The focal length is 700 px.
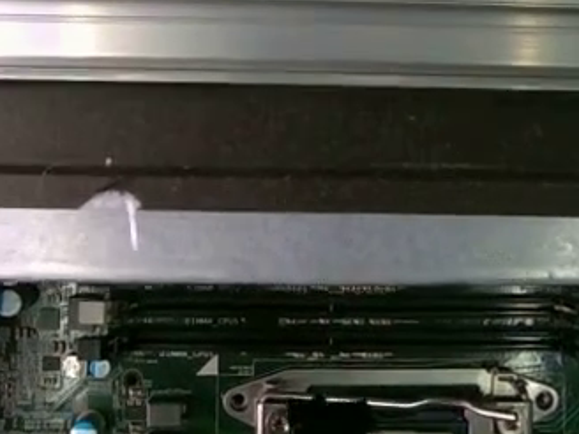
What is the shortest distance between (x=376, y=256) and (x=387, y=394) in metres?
0.16

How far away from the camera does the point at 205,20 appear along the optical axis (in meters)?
0.24

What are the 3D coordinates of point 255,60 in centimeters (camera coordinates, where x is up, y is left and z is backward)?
(5.5, 1.2, -24.3)

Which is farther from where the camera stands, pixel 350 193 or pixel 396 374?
pixel 396 374

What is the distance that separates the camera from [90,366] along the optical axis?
206 millimetres

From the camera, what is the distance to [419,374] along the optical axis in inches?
8.54

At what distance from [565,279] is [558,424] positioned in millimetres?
174

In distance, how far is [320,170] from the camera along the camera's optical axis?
0.07m

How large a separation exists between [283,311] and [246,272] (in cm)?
15.0

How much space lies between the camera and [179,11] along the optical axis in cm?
23.9

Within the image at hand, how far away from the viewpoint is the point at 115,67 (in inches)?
9.54

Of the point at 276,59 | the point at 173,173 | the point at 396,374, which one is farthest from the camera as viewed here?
the point at 276,59

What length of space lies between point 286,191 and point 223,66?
0.19m

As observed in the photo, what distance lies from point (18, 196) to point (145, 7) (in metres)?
0.19

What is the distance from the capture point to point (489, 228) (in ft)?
0.22

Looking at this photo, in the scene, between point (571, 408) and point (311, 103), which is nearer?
point (311, 103)

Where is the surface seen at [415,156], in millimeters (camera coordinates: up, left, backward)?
(6, -12, -66)

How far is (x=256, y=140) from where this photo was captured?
0.213 ft

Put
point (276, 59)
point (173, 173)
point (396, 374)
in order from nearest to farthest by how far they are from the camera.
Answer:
point (173, 173) < point (396, 374) < point (276, 59)

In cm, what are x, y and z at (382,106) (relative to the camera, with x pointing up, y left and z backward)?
(1.0, -0.9, -6.5)

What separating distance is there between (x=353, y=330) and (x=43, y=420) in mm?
97

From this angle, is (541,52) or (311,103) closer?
(311,103)

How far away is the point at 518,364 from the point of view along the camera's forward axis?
0.720ft
